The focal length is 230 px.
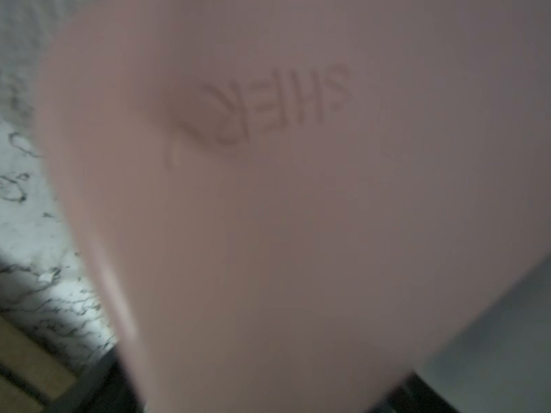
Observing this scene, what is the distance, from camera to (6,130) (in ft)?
0.24

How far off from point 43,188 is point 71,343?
70 mm

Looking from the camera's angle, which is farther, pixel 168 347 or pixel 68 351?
pixel 68 351

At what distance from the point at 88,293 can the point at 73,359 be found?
0.04 metres

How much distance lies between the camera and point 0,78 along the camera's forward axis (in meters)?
0.07

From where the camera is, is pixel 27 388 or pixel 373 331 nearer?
pixel 373 331

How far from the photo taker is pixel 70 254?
0.09 m

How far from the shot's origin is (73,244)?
89 mm

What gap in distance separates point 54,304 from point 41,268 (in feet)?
0.06

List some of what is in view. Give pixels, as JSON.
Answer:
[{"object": "pink case", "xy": [286, 214]}]

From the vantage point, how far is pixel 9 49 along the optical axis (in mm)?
68

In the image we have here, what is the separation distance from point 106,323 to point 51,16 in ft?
0.38

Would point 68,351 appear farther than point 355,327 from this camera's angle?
Yes

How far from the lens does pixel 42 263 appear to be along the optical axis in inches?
3.49

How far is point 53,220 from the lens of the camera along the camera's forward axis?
8.5 cm

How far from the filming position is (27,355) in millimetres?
90

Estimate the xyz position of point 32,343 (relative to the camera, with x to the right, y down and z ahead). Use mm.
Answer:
(-108, 57, 93)

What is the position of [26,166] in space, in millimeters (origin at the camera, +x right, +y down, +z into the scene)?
(-94, -14, 78)
